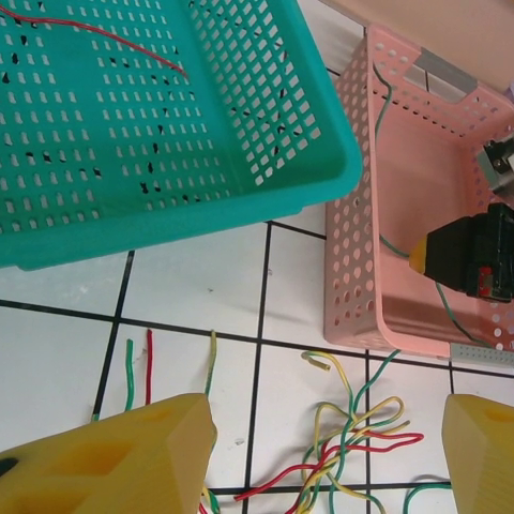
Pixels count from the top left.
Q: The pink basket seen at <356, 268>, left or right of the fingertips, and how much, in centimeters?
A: right by 2.3 cm
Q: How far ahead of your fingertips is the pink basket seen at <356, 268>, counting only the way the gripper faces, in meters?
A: 0.206 m
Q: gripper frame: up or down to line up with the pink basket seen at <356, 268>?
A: down
